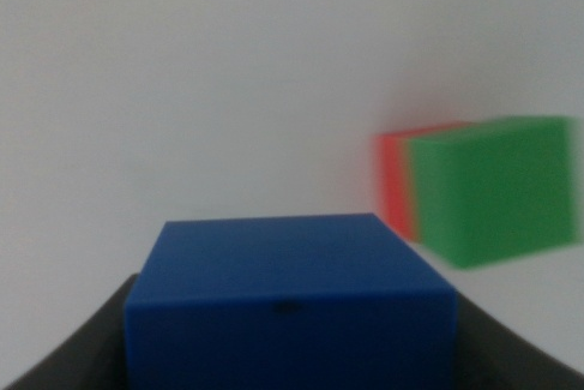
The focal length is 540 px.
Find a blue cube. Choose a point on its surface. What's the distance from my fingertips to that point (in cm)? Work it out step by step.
Where the fingertips would meet: pixel (286, 315), depth ≈ 11.9 cm
Blue cube: pixel (296, 301), depth ≈ 9.3 cm
Forward = object depth - fingertip depth = 9.3 - 11.9 = -2.6 cm
Right of the fingertips ≈ 0.1 cm
Down from the fingertips ≈ -0.9 cm
Straight-line distance = √(forward² + right² + down²) = √((-2.6)² + 0.1² + (-0.9)²) = 2.8 cm
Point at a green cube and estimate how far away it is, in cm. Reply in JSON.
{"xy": [493, 169], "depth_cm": 20.7}
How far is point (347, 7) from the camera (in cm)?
29.3
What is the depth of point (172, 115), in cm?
29.1
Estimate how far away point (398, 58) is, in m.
0.297
